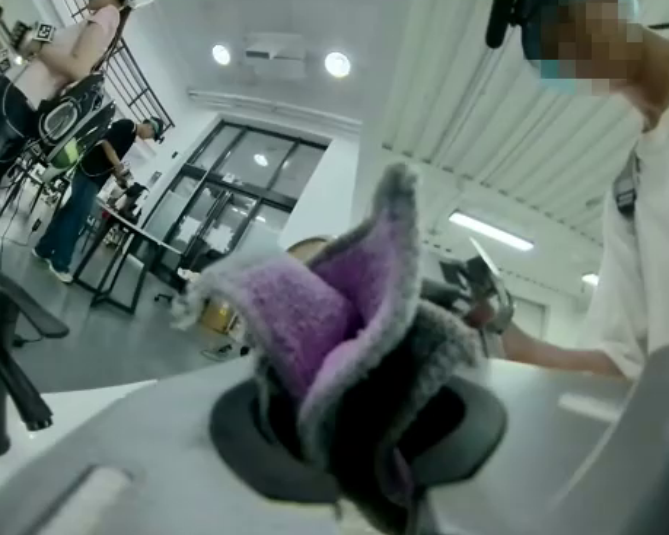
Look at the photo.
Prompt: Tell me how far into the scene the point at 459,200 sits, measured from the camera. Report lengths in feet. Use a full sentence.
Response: From the lens, the point at 459,200 is about 7.8 ft away.

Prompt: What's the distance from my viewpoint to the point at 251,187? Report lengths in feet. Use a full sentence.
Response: Measured from the camera, the point at 251,187 is 14.9 ft away.

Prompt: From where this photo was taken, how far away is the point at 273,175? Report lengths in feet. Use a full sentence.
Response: The point at 273,175 sits 15.4 ft from the camera.

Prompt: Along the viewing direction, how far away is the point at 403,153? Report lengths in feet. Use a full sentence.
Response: The point at 403,153 appears at a camera distance of 7.1 ft.

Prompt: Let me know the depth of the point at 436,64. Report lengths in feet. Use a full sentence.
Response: The point at 436,64 has a depth from the camera of 3.7 ft.

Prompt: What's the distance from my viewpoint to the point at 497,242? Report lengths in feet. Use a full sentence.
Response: In this image, the depth of the point at 497,242 is roughly 10.0 ft.

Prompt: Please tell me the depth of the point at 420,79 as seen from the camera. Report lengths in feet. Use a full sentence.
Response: As far as I can tell, the point at 420,79 is 4.2 ft from the camera.

